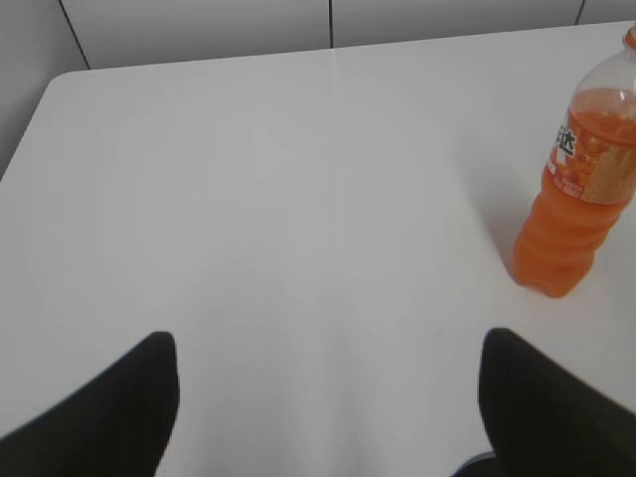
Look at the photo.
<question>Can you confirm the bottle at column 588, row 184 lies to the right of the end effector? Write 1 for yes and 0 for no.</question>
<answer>1</answer>
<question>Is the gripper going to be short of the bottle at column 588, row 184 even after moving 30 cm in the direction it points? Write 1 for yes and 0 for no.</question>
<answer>0</answer>
